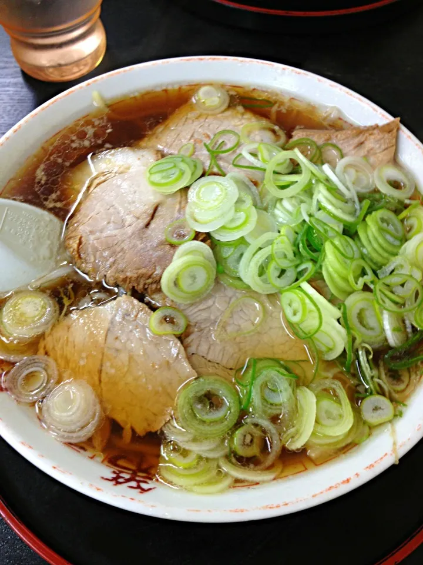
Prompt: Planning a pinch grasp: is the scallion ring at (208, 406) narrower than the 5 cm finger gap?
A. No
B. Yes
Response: B

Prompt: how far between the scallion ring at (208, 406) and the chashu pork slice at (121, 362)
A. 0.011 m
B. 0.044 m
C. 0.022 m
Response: B

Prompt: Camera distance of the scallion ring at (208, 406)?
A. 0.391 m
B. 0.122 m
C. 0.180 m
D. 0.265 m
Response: D

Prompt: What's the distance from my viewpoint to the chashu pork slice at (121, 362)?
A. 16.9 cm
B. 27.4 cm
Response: B

